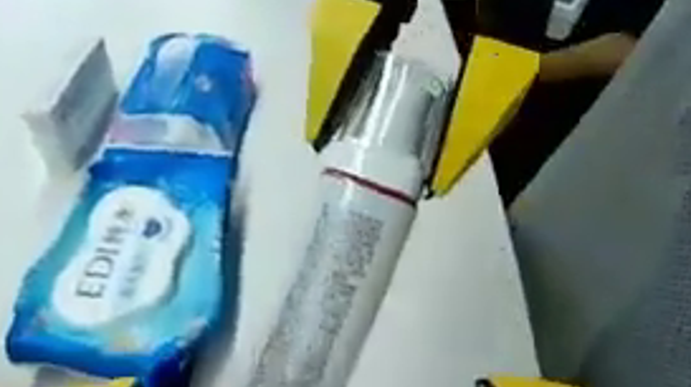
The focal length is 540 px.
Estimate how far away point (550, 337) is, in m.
0.31
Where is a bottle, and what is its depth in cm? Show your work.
Location: (378, 160)
Opposite edges: (308, 248), (390, 280)
Size in pixels = sqrt((390 - 308)^2 + (280 - 248)^2) = 88 px
Actual size: about 2.3 cm
Distance = focal length * actual size / size in pixels = 540 * 2.3 / 88 = 14.1 cm
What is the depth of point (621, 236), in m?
0.27
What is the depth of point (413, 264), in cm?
34.2
